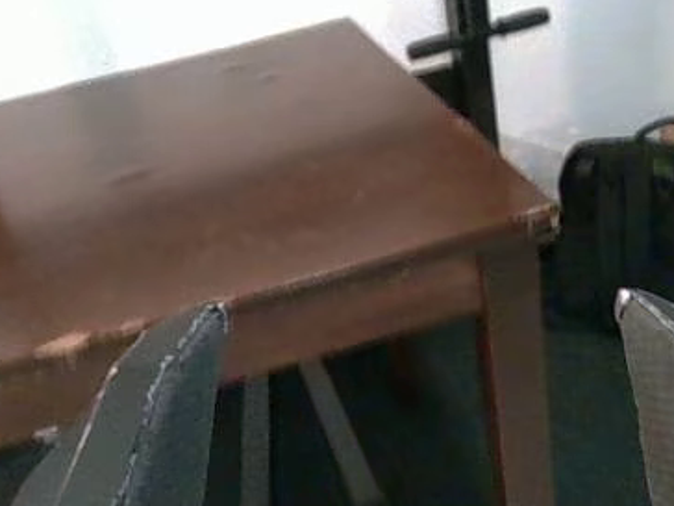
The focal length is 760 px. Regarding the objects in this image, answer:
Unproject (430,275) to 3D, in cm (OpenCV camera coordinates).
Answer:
(6.0, 1.4, 48.3)

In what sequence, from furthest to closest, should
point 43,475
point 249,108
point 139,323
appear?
point 249,108 → point 139,323 → point 43,475

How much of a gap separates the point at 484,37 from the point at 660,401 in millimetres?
1126

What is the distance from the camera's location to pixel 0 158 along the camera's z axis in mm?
786

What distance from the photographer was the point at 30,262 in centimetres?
56.1

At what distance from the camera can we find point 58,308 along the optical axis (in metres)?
0.498

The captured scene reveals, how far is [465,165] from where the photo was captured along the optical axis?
1.828ft

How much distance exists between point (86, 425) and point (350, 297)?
0.397m

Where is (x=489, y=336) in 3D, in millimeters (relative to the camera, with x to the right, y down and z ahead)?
(104, 56, 512)

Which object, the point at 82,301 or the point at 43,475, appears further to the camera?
the point at 82,301

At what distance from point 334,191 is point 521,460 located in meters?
0.248

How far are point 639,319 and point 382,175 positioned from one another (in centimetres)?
47.2

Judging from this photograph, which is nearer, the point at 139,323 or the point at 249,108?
the point at 139,323

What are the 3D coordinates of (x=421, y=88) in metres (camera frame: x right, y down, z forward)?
(0.083, -0.163, 0.738)

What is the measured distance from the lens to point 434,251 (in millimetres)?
477

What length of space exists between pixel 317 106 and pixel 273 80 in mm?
105

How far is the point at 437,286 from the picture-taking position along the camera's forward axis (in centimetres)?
48.7

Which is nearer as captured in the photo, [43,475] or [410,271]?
[43,475]

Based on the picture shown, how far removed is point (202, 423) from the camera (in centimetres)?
9.9

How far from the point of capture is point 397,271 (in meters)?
0.477

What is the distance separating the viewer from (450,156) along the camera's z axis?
1.887 ft

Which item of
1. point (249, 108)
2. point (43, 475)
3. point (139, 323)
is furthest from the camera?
point (249, 108)

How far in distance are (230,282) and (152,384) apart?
0.404 m
